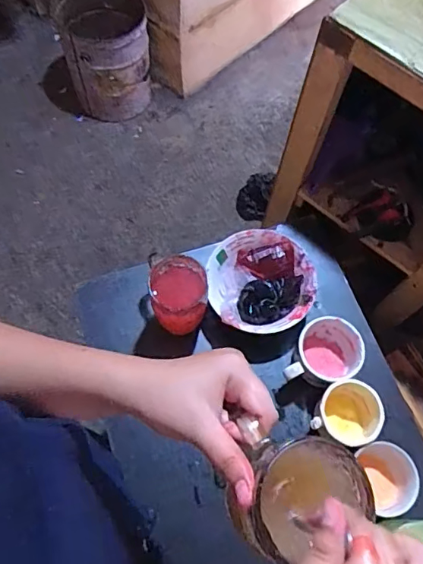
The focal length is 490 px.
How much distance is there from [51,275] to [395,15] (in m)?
1.247

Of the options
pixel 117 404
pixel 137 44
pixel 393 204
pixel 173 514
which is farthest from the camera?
pixel 137 44

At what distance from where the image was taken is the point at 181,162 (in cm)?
170.3

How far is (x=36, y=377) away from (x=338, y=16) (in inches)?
19.58

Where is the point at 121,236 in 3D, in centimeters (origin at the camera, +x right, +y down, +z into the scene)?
(-28.4, -14.7, 158.5)

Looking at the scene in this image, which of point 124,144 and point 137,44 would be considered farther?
point 124,144

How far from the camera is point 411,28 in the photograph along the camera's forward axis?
0.560 metres

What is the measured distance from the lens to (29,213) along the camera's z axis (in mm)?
1678

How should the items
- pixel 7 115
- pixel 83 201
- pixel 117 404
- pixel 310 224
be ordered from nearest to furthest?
pixel 117 404 < pixel 310 224 < pixel 83 201 < pixel 7 115

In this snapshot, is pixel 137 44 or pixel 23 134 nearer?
pixel 137 44

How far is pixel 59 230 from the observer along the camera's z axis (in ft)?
5.360

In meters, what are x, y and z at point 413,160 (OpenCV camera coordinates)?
(0.321, -0.193, 0.758)

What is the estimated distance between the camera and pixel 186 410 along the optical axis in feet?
1.119

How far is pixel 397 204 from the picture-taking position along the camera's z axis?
31.26 inches

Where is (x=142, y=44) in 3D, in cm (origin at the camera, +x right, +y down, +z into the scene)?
(-21.3, -73.6, 149.4)

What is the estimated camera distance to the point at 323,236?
3.255 ft

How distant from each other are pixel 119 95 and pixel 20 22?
31.74 inches

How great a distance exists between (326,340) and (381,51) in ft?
1.267

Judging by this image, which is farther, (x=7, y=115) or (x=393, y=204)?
(x=7, y=115)

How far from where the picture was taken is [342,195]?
2.778 ft

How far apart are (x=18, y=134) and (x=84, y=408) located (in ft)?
5.394

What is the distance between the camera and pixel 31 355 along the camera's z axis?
1.323 ft

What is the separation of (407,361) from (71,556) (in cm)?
61.9
